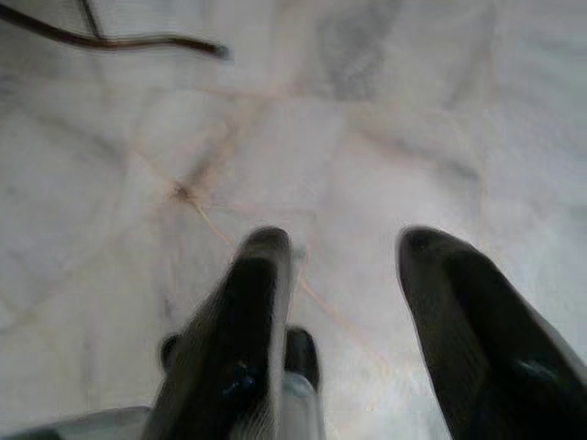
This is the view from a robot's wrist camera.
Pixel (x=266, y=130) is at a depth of 732mm.
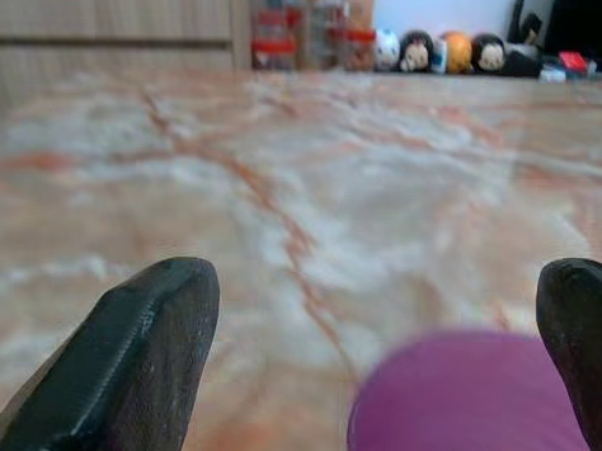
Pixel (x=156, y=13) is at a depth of 1028mm.
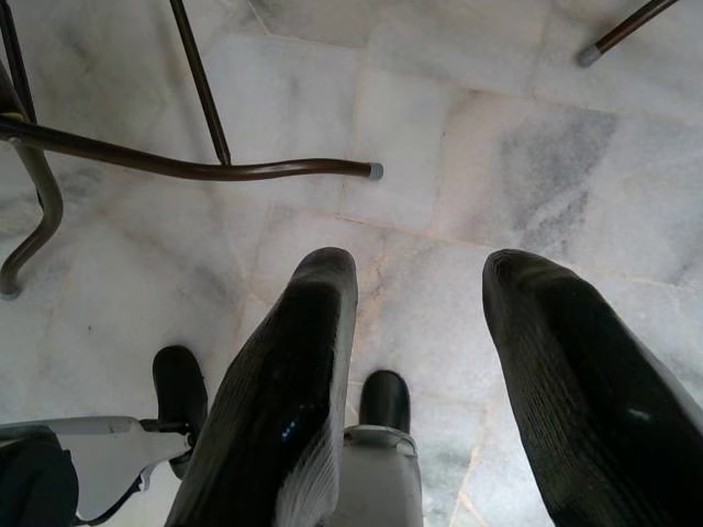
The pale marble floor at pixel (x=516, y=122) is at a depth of 705mm.
